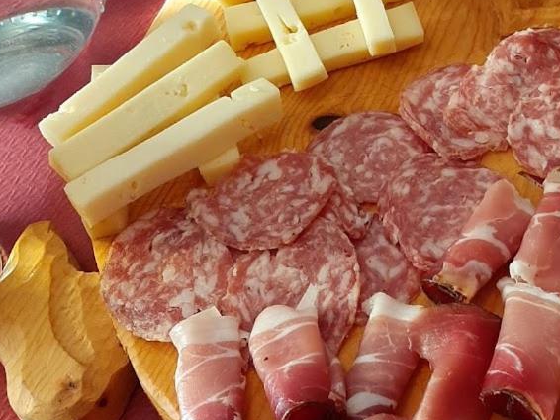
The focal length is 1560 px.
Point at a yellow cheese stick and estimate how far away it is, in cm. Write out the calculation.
Location: (175, 152)
Edge pixels: (74, 206), (278, 93)
Size in the image = √((278 − 74)² + (206 − 93)²) = 233 px
True size ≈ 8.8 cm
Distance from the camera = focal length × true size ÷ size in the image = 1560 × 8.8 ÷ 233 = 58.9 cm
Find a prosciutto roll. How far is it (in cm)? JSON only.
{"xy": [532, 358], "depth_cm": 51.5}
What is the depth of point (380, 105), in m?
0.626
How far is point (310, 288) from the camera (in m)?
0.561
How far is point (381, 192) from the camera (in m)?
0.592
